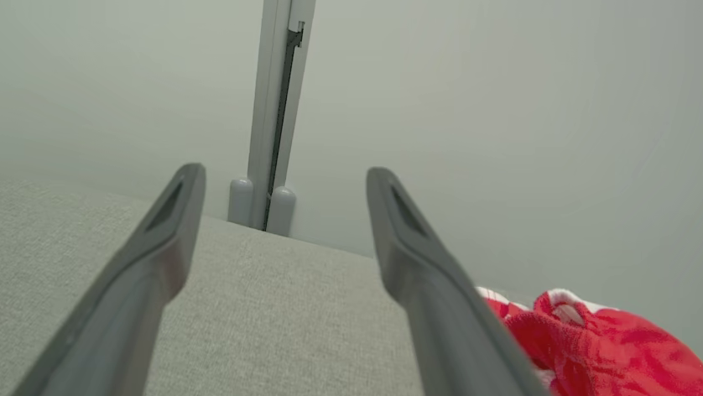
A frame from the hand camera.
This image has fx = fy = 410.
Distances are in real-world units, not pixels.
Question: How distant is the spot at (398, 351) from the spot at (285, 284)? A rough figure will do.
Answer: 10 centimetres

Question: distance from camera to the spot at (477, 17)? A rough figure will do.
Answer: 50 centimetres

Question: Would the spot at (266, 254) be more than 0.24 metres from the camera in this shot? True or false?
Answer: true

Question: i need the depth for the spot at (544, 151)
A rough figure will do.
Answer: 59 centimetres

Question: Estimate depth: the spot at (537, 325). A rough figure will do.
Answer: 26 centimetres

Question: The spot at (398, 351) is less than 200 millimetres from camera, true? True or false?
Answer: false

